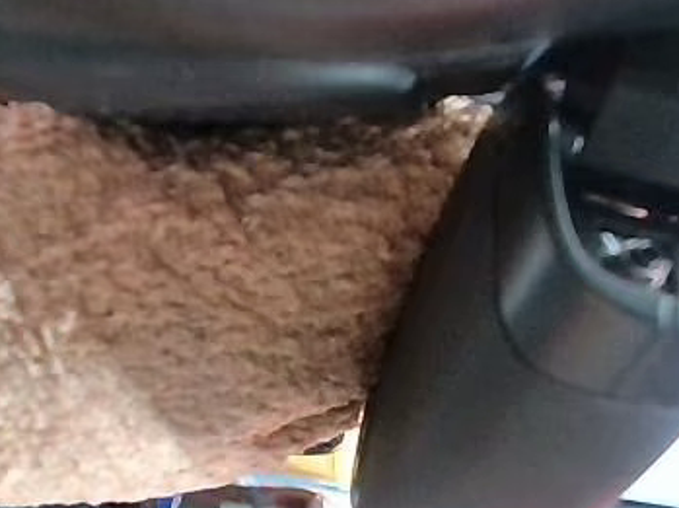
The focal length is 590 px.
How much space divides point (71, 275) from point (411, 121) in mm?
52

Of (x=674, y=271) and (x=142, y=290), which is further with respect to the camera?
(x=142, y=290)

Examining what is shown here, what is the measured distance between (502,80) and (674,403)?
0.041 m

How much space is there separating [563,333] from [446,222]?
2.0cm

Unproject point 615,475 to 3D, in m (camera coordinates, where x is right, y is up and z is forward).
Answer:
(0.036, -0.029, 0.073)

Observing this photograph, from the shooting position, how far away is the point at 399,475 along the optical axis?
0.084m

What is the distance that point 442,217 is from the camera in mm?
75

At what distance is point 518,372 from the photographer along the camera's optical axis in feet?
0.210

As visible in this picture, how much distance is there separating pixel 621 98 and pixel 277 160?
0.041m

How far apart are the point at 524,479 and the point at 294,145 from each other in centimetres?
5.4

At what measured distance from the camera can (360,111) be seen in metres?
0.073

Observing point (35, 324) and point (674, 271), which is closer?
point (674, 271)

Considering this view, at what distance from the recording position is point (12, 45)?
60 millimetres

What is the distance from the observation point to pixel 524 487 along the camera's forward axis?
76mm

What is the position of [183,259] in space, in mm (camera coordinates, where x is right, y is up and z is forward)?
(-21, -1, 81)

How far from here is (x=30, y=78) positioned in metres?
0.065

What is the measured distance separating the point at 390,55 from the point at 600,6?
0.065 feet

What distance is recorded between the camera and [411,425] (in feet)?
0.259

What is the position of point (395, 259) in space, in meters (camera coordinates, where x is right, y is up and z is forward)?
(0.008, -0.001, 0.082)

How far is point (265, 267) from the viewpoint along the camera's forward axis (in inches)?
3.22
